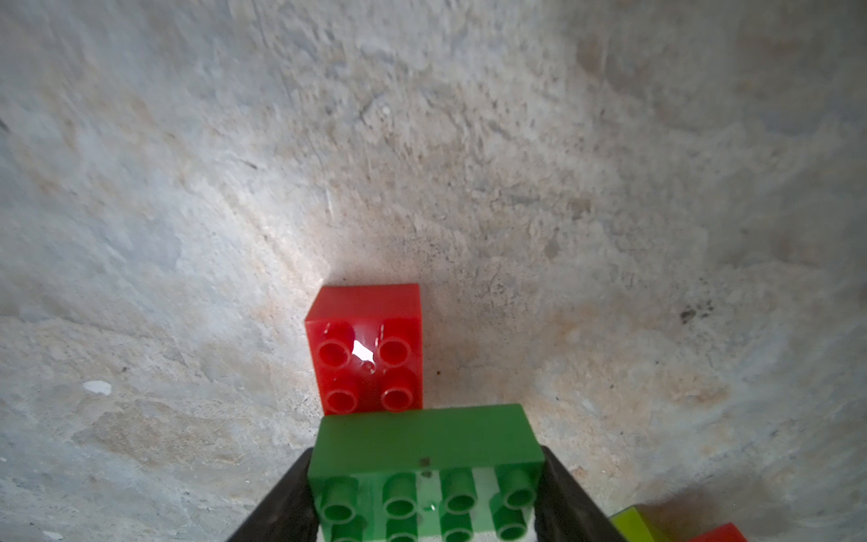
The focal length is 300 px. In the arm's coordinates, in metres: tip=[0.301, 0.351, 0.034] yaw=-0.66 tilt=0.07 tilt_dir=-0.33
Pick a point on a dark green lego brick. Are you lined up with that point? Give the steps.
Dark green lego brick: pixel (425, 445)
Spot straight below the gripper: (423, 459)
Gap right in the picture ~ 0.000 m
Gap up in the picture ~ 0.014 m
Picture right, in the arm's axes = (cos(yaw), sin(yaw)) = (cos(-0.66), sin(-0.66)) = (0.790, -0.613)
Picture up, in the arm's axes = (-sin(yaw), cos(yaw)) = (0.613, 0.790)
Move = gap right * picture right + gap up * picture up = 0.000 * (0.790, -0.613) + 0.014 * (0.613, 0.790) = (0.009, 0.011) m
New position = tip + move = (0.301, 0.351) + (0.009, 0.011) = (0.310, 0.362) m
Length of the move = sqrt(0.009**2 + 0.011**2) = 0.014 m
Lined up (within 0.02 m)? 0.014 < 0.02, so yes
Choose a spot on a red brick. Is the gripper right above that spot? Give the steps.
Red brick: pixel (370, 348)
Spot straight below the gripper: (423, 459)
Gap right in the picture ~ -0.015 m
Gap up in the picture ~ 0.037 m
Picture right, in the arm's axes = (cos(yaw), sin(yaw)) = (cos(-0.66), sin(-0.66)) = (0.790, -0.613)
Picture up, in the arm's axes = (-sin(yaw), cos(yaw)) = (0.613, 0.790)
Move = gap right * picture right + gap up * picture up = -0.015 * (0.790, -0.613) + 0.037 * (0.613, 0.790) = (0.011, 0.038) m
New position = tip + move = (0.301, 0.351) + (0.011, 0.038) = (0.312, 0.389) m
Length of the move = sqrt(0.011**2 + 0.038**2) = 0.040 m
Lined up (within 0.02 m)? 0.040 >= 0.02, so no
